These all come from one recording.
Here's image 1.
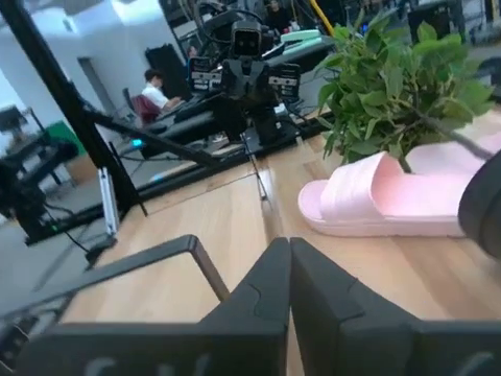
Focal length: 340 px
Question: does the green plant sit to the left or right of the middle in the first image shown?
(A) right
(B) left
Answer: (A)

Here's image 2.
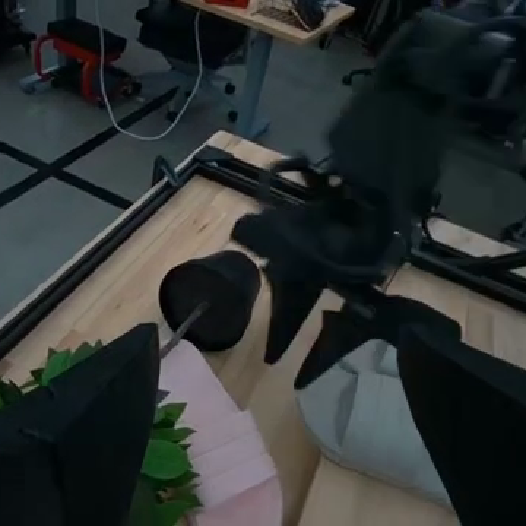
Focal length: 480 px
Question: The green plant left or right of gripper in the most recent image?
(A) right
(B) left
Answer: (B)

